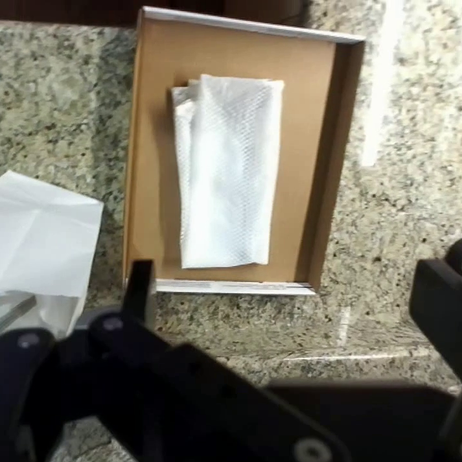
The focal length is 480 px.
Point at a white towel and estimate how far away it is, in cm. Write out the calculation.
Position in the image: (229, 107)
Edge pixels: (228, 78), (228, 266)
Apparent size = 266 - 78 = 188 px
Real size ≈ 27.3 cm
Distance from the camera = focal length × real size / apparent size = 480 × 27.3 / 188 = 69.7 cm
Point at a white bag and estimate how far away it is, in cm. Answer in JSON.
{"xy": [1, 258], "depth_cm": 42.6}
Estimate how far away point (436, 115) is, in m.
0.776
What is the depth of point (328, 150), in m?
0.748
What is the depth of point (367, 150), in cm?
77.3
